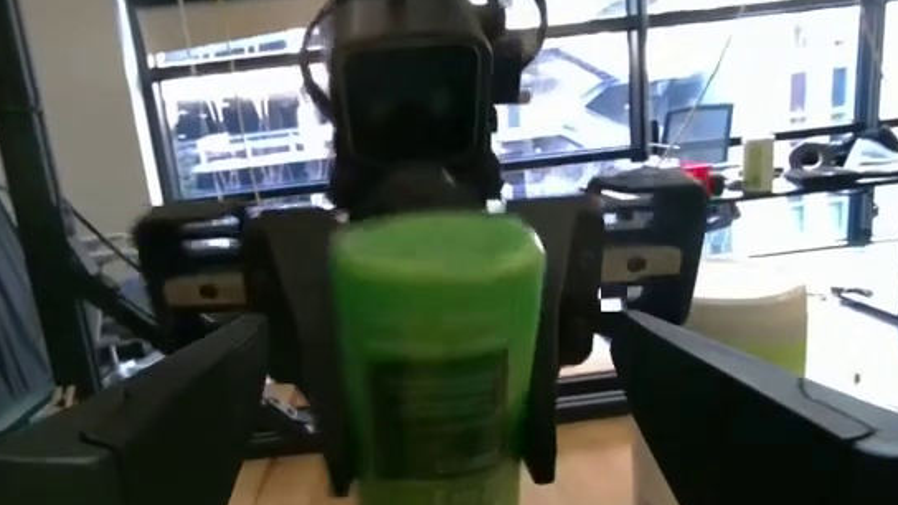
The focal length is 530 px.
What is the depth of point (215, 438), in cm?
8.0
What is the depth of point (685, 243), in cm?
17.2
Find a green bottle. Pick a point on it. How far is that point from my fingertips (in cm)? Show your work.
Where the fingertips would meet: at (451, 328), depth: about 10.9 cm
Green bottle: at (434, 271), depth: about 8.7 cm
Forward = object depth - fingertip depth = 8.7 - 10.9 = -2.2 cm
Right of the fingertips: about -0.5 cm
Down from the fingertips: about -1.3 cm
Distance = sqrt(forward^2 + right^2 + down^2) = sqrt((-2.2)^2 + (-0.5)^2 + (-1.3)^2) = 2.6 cm
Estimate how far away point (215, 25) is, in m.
3.120
